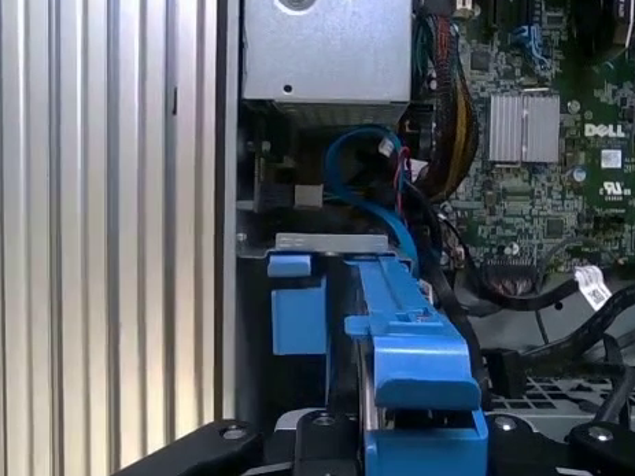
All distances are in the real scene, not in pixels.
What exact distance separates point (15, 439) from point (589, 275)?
389mm

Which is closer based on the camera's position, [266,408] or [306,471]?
[306,471]

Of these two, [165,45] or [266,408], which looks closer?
[266,408]

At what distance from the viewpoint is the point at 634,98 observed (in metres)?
0.328

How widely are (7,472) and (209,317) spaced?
0.181 m

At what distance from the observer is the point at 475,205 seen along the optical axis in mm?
341

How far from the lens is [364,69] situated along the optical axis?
198 millimetres

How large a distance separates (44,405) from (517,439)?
37.3 centimetres

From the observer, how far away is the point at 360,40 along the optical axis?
7.78 inches

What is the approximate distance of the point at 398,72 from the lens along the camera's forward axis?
0.650 ft

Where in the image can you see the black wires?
[557, 296]

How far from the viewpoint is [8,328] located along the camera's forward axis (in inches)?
15.28

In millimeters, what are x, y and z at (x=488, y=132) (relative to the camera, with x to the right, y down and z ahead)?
(107, -66, 330)

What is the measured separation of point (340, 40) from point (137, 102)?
216mm

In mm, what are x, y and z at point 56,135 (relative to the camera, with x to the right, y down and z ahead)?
(-176, -70, 374)

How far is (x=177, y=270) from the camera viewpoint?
378 mm

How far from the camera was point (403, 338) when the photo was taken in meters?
0.117

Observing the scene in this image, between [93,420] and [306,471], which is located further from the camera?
[93,420]
